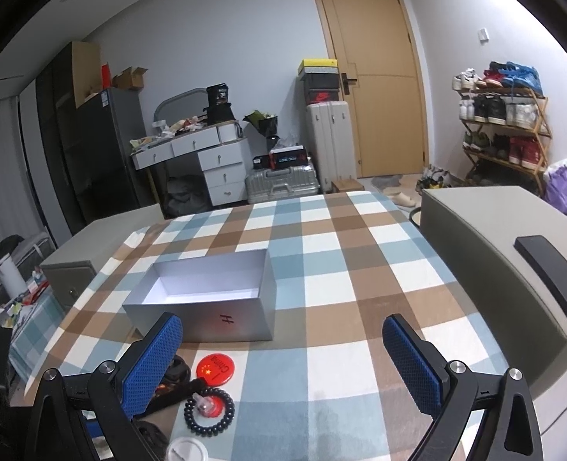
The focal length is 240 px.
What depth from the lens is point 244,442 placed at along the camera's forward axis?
0.141m

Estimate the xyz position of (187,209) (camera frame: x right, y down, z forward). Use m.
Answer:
(-0.823, -0.192, 1.955)

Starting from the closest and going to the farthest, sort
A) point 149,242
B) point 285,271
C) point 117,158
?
point 285,271 → point 149,242 → point 117,158

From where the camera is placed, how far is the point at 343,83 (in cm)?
184.0

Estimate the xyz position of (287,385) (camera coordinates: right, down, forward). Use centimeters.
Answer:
(0.4, 14.4, 19.1)

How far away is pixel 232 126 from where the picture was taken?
167.4 centimetres

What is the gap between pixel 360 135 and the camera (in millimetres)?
2053

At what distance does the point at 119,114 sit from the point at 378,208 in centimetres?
218.9

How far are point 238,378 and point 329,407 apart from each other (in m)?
0.096

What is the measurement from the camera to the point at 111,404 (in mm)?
41

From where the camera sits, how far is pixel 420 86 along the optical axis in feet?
5.754

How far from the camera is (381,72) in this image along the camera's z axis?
1.752 metres

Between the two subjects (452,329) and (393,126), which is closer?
(452,329)

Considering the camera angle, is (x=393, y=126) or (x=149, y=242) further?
(x=393, y=126)

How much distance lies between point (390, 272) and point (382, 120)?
214.2 centimetres

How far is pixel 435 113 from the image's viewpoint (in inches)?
71.06

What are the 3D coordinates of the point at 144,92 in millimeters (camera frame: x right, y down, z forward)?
(-1392, -1420, 1828)

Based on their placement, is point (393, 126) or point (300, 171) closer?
point (300, 171)

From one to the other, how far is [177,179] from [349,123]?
60.57 inches

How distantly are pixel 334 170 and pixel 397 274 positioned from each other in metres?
1.494

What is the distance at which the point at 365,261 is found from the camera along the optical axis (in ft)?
1.138

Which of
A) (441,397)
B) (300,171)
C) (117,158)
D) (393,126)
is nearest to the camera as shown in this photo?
(441,397)

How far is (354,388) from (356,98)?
7.454ft
